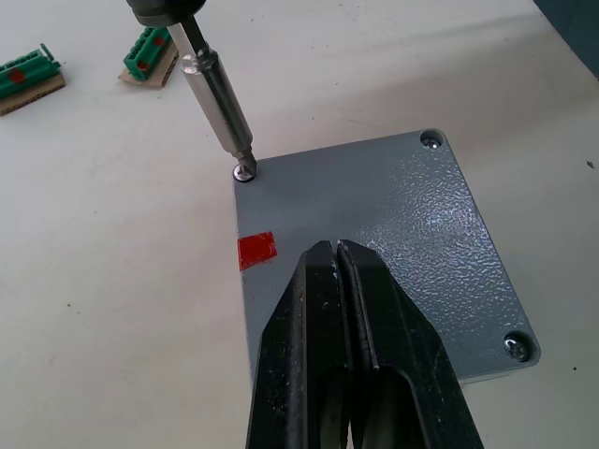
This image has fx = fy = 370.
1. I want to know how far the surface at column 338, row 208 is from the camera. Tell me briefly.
The surface at column 338, row 208 is at a depth of 115 millimetres.
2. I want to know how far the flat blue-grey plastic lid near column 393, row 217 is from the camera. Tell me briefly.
The flat blue-grey plastic lid near column 393, row 217 is at a depth of 112 millimetres.
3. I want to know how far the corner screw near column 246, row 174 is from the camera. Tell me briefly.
The corner screw near column 246, row 174 is at a depth of 122 millimetres.
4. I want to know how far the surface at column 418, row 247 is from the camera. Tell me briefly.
The surface at column 418, row 247 is at a depth of 107 millimetres.
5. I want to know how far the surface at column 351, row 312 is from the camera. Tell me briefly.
The surface at column 351, row 312 is at a depth of 71 millimetres.
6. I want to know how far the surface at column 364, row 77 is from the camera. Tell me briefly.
The surface at column 364, row 77 is at a depth of 211 millimetres.
